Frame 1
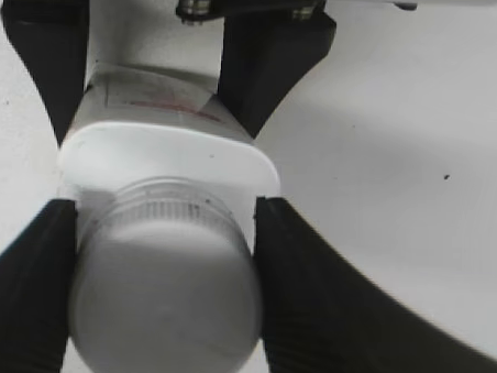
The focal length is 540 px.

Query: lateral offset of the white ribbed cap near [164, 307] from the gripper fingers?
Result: 1mm to the left.
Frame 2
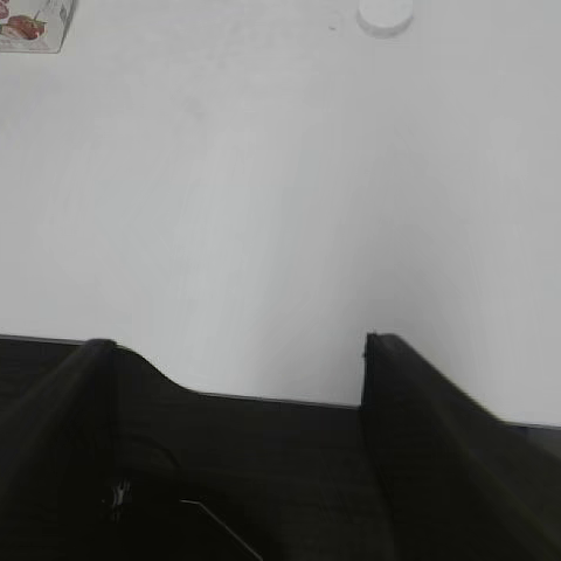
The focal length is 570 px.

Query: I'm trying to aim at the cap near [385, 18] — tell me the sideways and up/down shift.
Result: 110mm to the right / 59mm up.
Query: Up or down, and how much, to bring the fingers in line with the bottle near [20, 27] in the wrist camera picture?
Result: 53mm up.
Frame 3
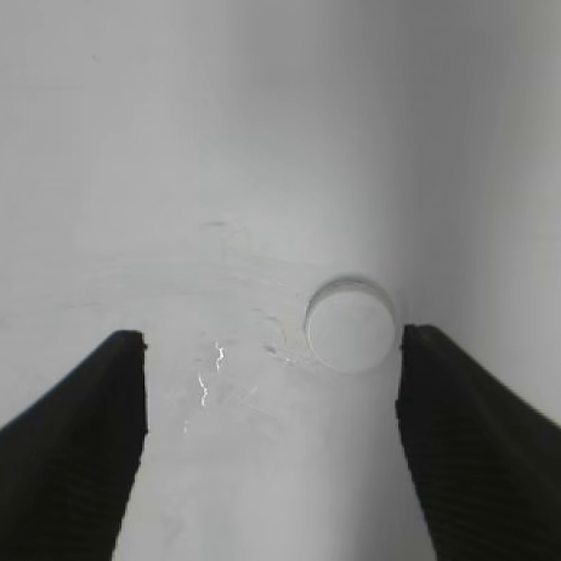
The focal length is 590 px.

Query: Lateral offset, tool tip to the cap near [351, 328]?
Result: 36mm to the right.
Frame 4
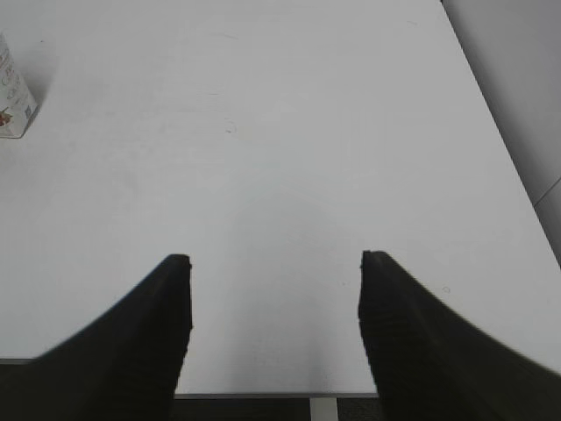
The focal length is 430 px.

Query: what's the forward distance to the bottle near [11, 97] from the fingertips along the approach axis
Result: 317mm.
